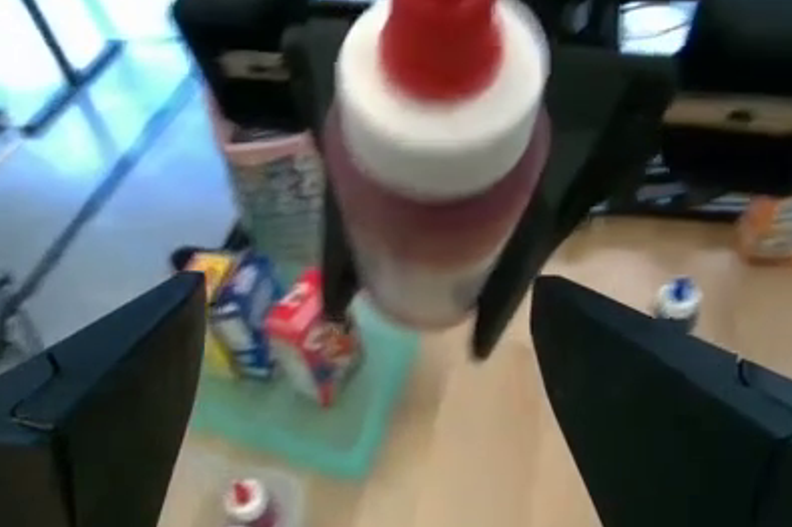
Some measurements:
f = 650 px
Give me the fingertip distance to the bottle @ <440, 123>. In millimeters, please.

39 millimeters from the fingertips.

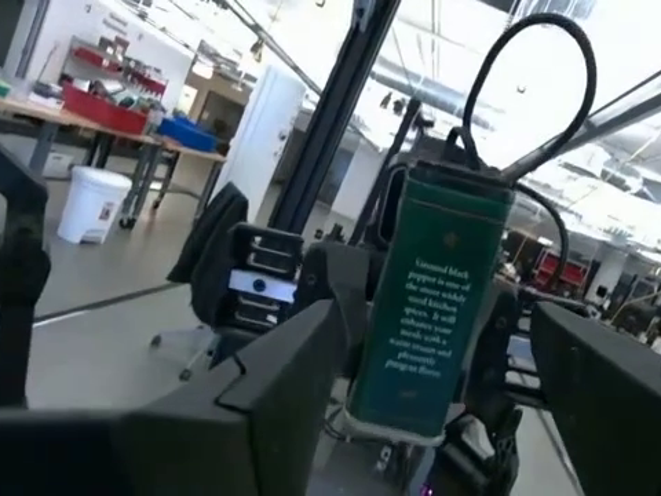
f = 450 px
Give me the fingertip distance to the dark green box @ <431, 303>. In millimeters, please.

22 millimeters from the fingertips.

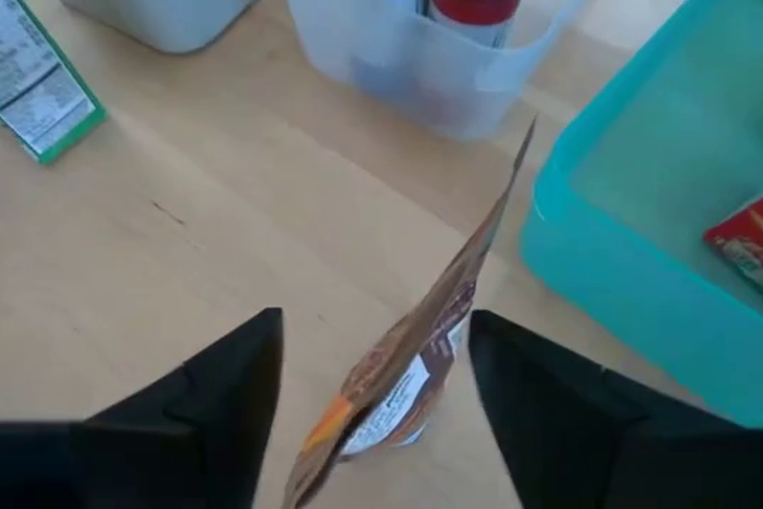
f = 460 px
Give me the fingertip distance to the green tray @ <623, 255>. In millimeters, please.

85 millimeters from the fingertips.

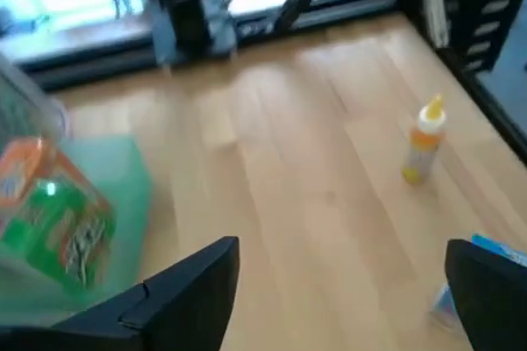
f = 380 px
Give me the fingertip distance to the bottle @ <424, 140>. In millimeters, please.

321 millimeters from the fingertips.

